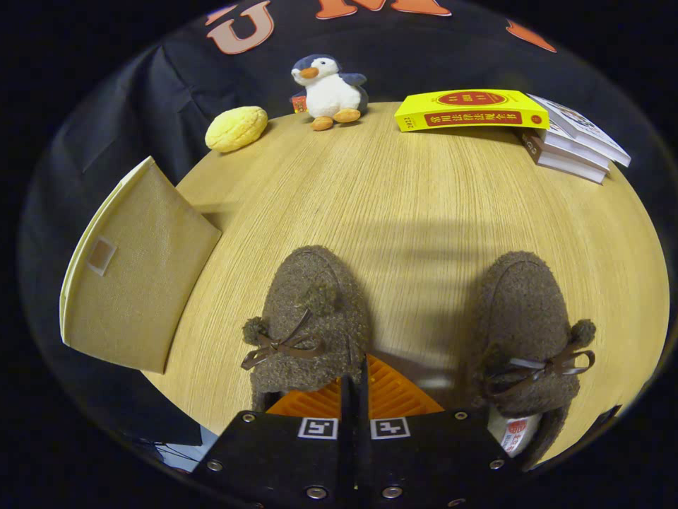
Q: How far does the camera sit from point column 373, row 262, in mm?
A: approx. 225 mm
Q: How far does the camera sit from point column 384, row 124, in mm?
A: approx. 378 mm
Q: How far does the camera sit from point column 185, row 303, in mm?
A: approx. 261 mm
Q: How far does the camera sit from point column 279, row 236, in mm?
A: approx. 283 mm
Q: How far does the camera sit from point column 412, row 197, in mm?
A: approx. 255 mm
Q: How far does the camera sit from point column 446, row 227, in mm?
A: approx. 220 mm
